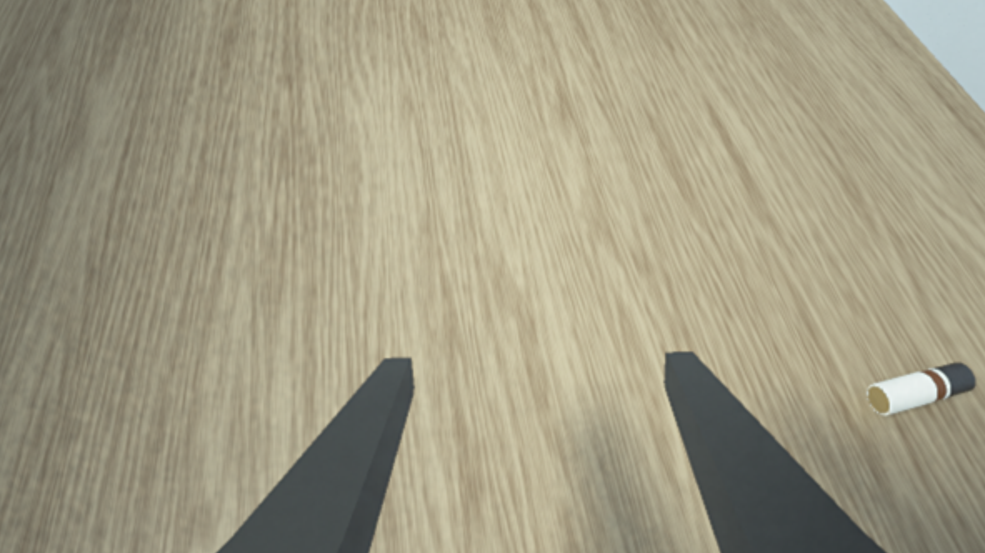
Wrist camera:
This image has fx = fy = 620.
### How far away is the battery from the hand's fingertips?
22.6 centimeters

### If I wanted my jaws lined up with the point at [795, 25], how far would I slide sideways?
Right by 20.5 centimeters

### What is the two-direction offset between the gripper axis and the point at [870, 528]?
Right by 14.2 centimeters, then down by 12.0 centimeters

